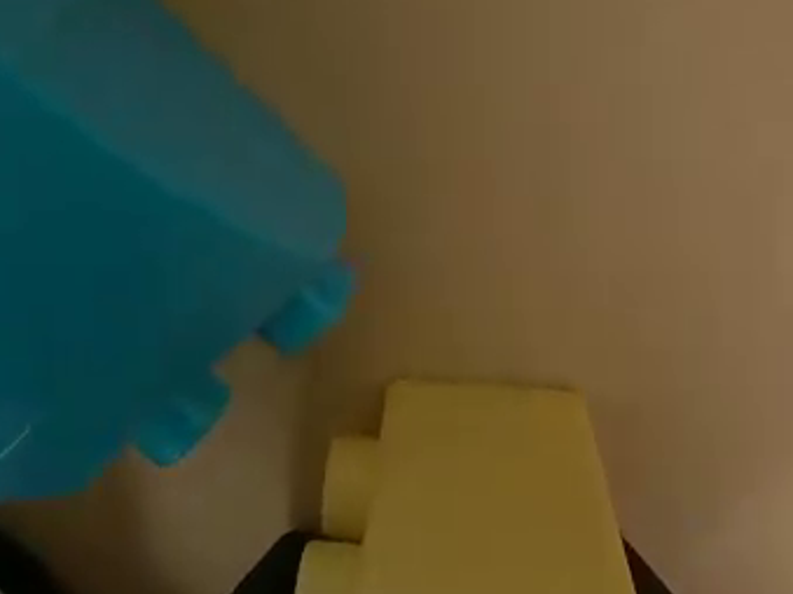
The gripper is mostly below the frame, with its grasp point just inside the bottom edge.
Tell the distance of the fingers tips to the pale yellow block @ 492,588.
A: 0.017 m
B: 0.034 m
C: 0.066 m

B: 0.034 m

